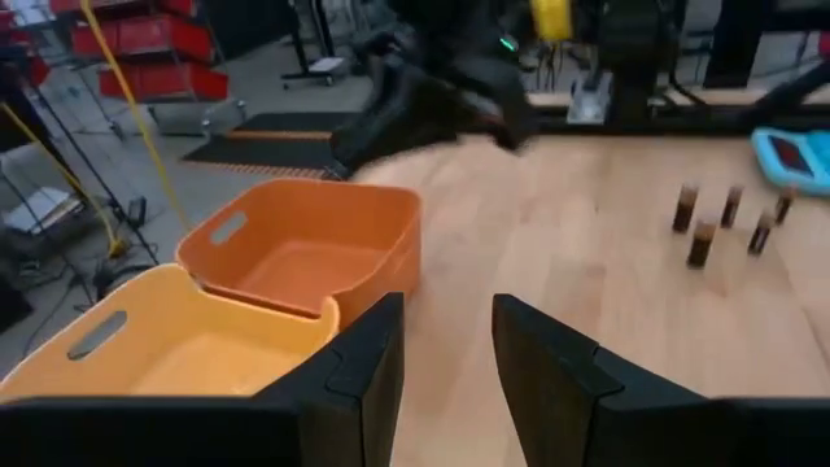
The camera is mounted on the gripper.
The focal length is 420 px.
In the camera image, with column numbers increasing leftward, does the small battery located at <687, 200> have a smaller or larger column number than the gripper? smaller
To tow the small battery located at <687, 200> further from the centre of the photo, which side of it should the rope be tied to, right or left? right
